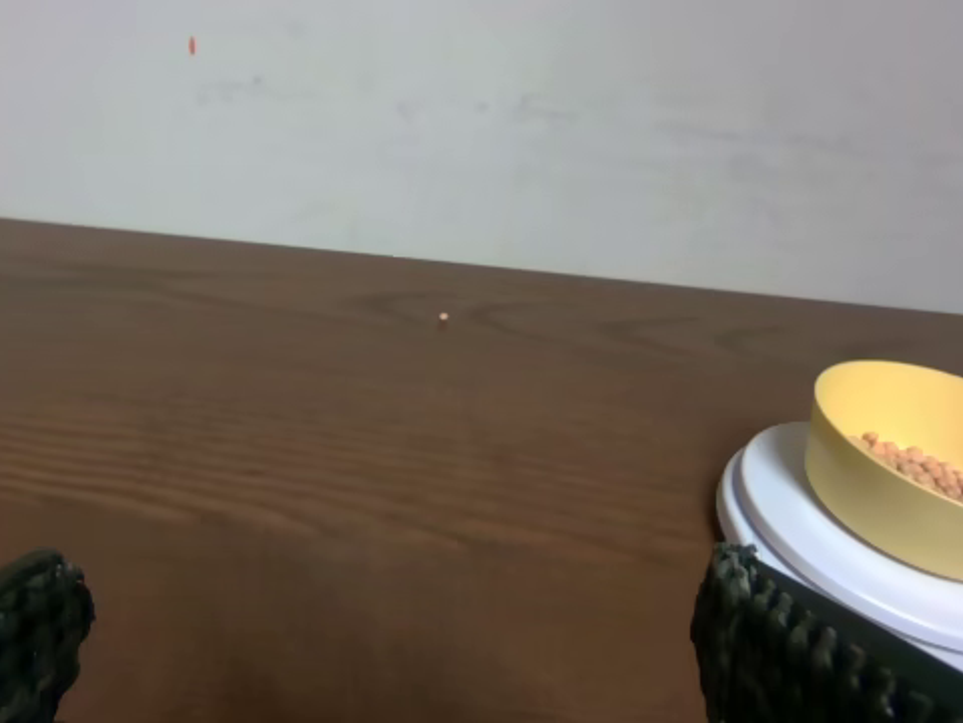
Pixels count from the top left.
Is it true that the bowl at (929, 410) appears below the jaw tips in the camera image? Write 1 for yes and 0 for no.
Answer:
0
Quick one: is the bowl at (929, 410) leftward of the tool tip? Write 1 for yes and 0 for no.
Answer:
0
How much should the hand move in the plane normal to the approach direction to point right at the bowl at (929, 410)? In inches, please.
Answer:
right: 10.8in, then down: 3.8in
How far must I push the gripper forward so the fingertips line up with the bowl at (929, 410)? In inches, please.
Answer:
8.5in
